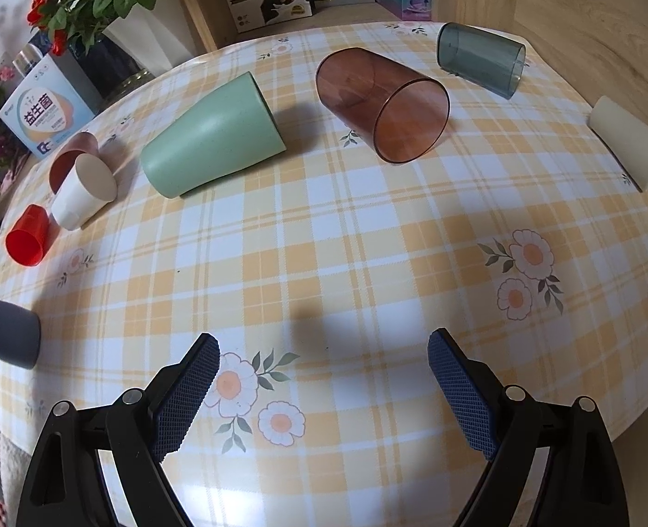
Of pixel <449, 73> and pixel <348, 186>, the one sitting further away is pixel <449, 73>.
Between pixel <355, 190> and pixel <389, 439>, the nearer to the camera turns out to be pixel <389, 439>.
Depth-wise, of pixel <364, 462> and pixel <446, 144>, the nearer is pixel <364, 462>.
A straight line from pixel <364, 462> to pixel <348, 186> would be 7.0in long.
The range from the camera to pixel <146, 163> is 7.0in.
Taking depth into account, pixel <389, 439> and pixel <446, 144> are 8.5in apart.
